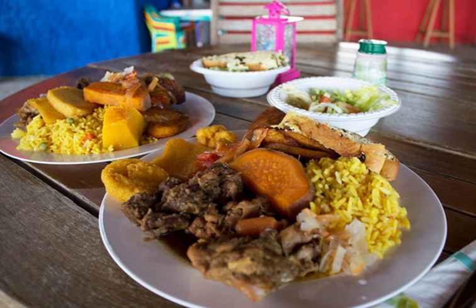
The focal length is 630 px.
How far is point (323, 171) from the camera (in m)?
0.584
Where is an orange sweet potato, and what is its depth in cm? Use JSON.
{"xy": [276, 179], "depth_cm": 56.5}
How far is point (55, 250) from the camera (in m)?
0.553
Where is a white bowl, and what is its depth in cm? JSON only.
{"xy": [332, 118], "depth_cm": 69.2}
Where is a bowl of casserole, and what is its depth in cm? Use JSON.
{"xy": [242, 72], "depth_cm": 86.0}
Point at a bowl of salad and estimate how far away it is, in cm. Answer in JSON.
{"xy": [336, 101], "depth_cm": 78.1}
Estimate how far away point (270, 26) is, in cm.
96.2
